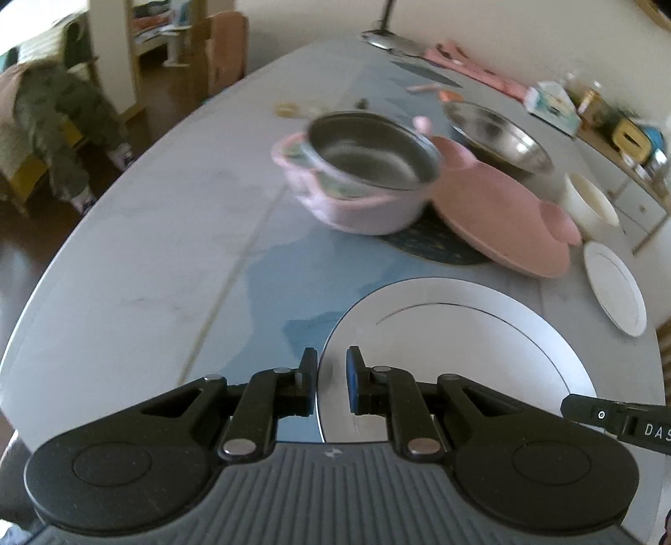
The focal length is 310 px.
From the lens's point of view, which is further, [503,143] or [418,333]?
[503,143]

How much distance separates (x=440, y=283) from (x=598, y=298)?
28.7 cm

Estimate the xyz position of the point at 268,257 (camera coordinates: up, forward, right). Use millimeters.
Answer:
(19, 259, -54)

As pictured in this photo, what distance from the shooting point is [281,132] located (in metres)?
0.372

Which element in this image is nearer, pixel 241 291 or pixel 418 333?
pixel 418 333

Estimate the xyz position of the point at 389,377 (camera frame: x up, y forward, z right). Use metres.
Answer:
(-0.032, 0.097, 0.018)

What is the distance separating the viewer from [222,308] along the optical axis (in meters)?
0.227

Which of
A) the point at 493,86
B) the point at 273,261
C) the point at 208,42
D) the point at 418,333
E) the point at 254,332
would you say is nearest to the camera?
the point at 418,333

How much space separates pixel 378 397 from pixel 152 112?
96.14 inches

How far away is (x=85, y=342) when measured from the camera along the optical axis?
188 mm

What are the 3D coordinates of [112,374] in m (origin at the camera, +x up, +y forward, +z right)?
(-0.069, 0.181, -0.161)

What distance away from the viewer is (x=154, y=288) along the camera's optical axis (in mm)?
226

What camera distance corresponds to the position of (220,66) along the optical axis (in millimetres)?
901

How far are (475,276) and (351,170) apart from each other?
0.160 m

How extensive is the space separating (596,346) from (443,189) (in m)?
0.263

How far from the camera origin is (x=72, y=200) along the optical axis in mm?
1041

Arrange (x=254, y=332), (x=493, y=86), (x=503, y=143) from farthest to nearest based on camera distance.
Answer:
(x=493, y=86) → (x=503, y=143) → (x=254, y=332)

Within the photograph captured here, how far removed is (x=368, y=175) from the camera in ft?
0.972

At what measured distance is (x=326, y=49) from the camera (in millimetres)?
643

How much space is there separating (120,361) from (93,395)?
0.036m

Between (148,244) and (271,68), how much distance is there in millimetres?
470

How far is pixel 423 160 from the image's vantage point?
281 mm

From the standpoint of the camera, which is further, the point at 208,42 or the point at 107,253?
the point at 208,42
